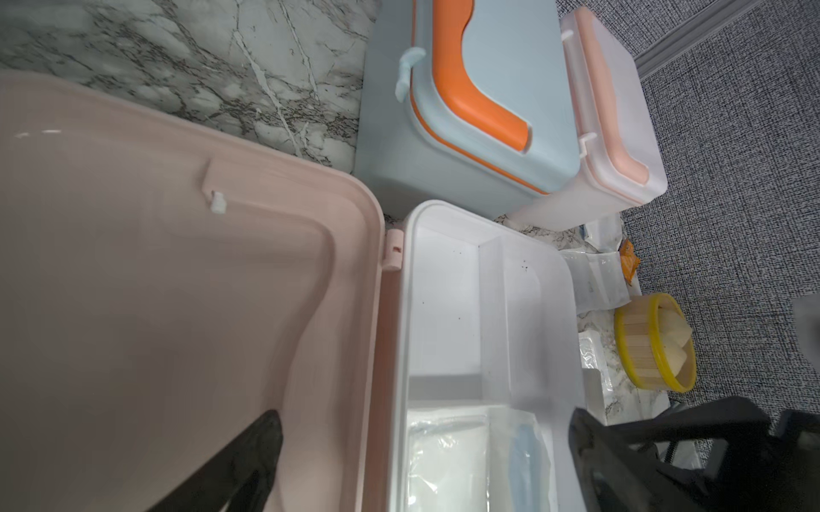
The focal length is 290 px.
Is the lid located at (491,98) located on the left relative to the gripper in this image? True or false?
False.
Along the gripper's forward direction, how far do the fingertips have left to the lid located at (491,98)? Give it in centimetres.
14.3
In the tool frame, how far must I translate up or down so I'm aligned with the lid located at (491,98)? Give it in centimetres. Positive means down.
-9.2
